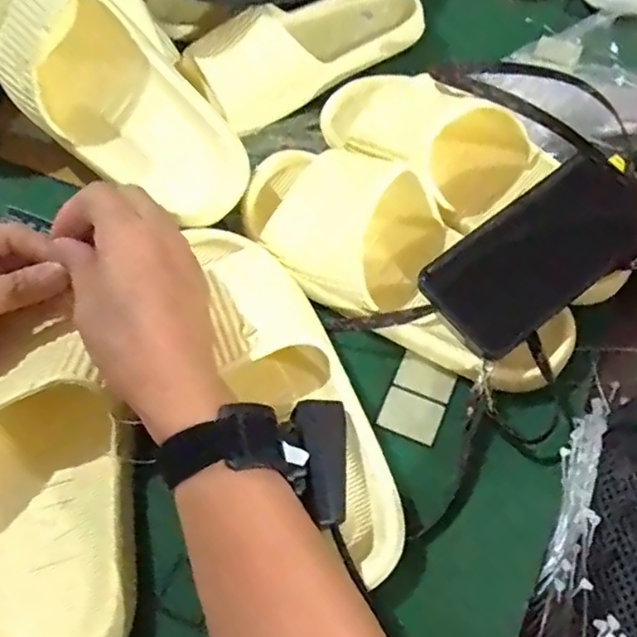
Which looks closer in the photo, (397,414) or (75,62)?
(397,414)

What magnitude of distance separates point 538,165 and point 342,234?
167 mm

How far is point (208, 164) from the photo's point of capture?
41.9 centimetres

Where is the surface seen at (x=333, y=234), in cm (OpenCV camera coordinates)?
(1.1, -5.7, 42.4)

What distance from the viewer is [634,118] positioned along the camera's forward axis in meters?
0.472

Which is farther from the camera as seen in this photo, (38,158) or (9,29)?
(38,158)

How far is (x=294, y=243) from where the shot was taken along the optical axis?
43.8cm

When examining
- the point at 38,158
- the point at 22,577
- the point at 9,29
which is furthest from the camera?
the point at 38,158

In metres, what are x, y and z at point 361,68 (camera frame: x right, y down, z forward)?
(0.038, -0.217, 0.545)

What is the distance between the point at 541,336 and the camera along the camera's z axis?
15.28 inches

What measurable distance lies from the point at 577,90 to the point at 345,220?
233 millimetres

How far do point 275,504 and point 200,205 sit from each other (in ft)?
0.737

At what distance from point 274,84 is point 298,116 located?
0.107 ft

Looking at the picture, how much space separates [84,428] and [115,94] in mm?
244

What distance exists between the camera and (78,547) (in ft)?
1.193

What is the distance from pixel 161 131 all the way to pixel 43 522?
258 millimetres

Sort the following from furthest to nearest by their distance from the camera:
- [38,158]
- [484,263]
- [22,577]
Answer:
[38,158]
[484,263]
[22,577]

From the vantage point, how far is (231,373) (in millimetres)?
373

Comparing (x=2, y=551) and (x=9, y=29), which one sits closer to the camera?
(x=2, y=551)

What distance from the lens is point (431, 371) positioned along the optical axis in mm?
421

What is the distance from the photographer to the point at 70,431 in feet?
1.326

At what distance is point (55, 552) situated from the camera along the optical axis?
36.3cm

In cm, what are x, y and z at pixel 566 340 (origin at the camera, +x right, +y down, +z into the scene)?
(16.0, 1.4, 39.5)
